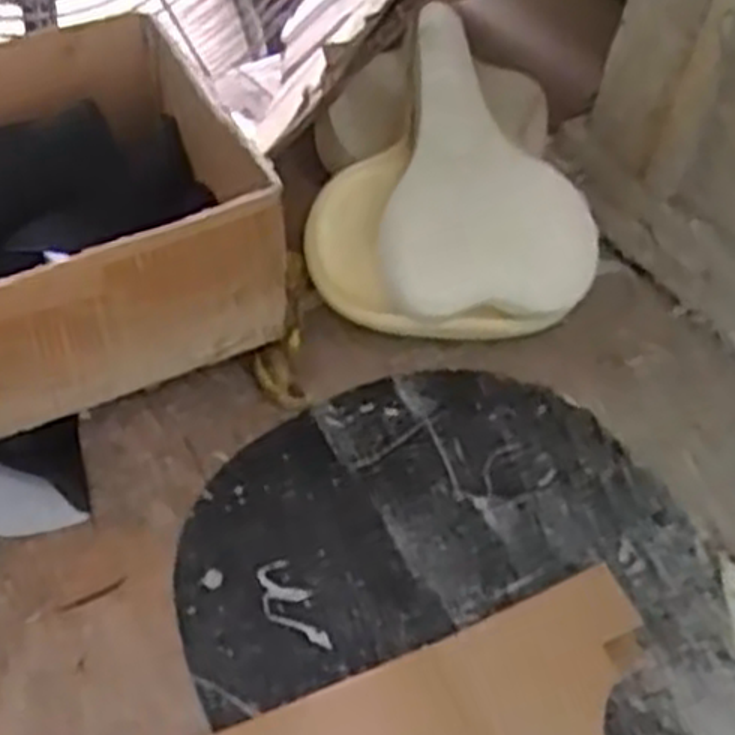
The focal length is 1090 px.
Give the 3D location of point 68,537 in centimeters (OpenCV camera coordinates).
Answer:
(-19.6, 11.2, 69.9)

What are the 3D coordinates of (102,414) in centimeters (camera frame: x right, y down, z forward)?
(-19.2, 3.4, 77.7)

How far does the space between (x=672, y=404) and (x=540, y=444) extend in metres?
0.12

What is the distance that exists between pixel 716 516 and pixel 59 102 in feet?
1.89

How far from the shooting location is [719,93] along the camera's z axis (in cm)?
82.5

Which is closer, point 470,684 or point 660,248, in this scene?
point 470,684

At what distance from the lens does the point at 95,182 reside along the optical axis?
75.2 centimetres

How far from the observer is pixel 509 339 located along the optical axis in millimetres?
863

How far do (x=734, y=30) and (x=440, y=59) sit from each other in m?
0.21

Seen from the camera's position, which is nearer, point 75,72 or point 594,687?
point 594,687

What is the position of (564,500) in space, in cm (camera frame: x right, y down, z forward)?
(13.3, 9.0, 76.0)

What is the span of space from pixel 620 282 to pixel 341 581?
0.37 m

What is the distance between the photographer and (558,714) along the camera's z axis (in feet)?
2.08

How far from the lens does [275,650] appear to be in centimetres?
67.0

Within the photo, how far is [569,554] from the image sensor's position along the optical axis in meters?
0.73

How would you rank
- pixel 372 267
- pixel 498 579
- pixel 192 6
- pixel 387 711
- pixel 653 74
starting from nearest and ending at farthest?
pixel 387 711 < pixel 498 579 < pixel 372 267 < pixel 653 74 < pixel 192 6

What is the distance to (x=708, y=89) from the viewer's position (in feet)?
2.73

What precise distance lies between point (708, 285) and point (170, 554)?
1.559ft

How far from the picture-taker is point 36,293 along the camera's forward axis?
2.107 ft

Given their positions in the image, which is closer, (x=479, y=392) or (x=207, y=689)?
(x=207, y=689)

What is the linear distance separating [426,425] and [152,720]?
286 millimetres

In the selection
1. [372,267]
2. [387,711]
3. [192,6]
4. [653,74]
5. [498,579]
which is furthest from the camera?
[192,6]

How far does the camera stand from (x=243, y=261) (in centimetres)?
72.4
